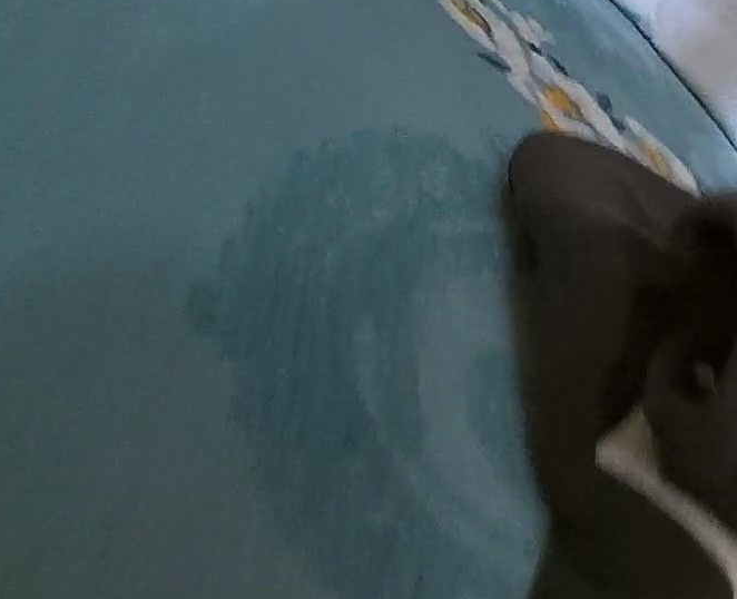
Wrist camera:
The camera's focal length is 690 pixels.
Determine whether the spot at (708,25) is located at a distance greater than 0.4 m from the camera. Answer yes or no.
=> Yes
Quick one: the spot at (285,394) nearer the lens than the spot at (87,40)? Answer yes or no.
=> Yes
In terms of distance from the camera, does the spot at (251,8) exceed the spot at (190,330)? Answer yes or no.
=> Yes
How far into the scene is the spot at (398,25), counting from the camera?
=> ~0.293 m
